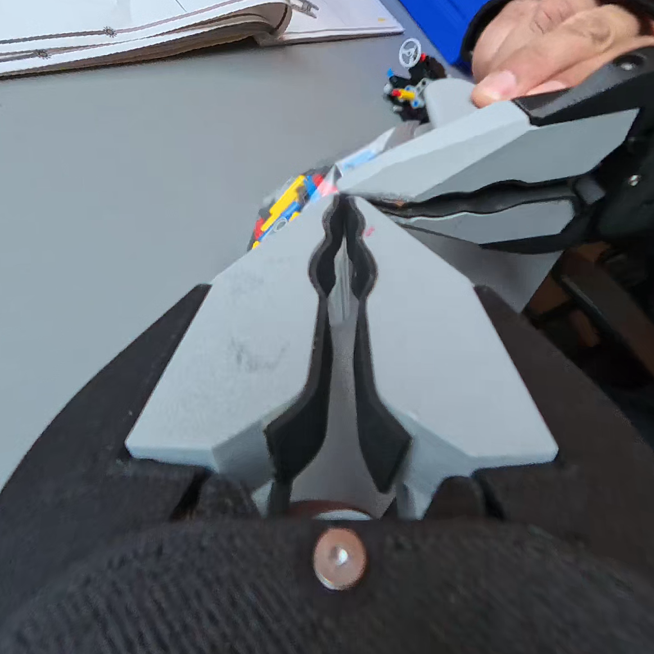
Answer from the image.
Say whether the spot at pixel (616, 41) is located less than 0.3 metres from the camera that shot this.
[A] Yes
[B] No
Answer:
A
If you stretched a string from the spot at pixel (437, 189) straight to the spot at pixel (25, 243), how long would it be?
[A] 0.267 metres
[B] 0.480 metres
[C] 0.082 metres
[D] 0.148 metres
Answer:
D
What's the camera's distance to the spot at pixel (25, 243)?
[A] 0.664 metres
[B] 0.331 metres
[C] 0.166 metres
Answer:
C
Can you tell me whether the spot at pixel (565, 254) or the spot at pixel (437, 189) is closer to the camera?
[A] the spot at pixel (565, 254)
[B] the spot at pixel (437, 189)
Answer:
B
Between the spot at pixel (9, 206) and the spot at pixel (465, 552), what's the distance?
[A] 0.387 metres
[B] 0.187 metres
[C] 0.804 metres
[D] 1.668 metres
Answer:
B
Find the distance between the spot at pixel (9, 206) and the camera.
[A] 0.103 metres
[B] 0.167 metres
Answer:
B
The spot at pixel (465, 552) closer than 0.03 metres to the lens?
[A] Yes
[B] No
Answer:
B
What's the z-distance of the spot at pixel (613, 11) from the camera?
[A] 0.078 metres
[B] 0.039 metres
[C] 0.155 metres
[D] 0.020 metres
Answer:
C
